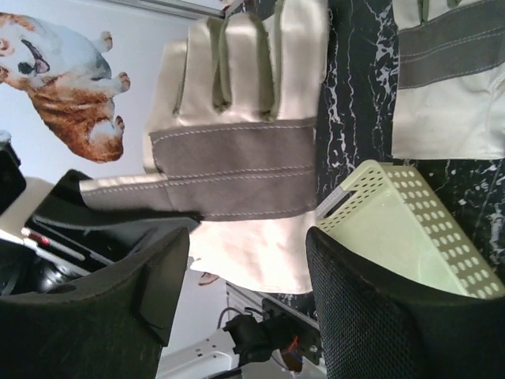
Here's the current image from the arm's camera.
(1) Should a stitched panorama frame go on the right or left edge to reveal more space on the side of the gripper opposite the grey strip at (x=460, y=43)?
Solution: left
(2) In a mirrored copy of the camera image, which side of the glove at (x=229, y=138) would the grey strip at (x=460, y=43) appear on: right or left?
Solution: left
(3) By the rule that equal-sized things look smaller with distance, which of two equal-sized objects at these positions would seem smallest, the grey strip at (x=460, y=43) or the glove at (x=229, y=138)?
Solution: the grey strip
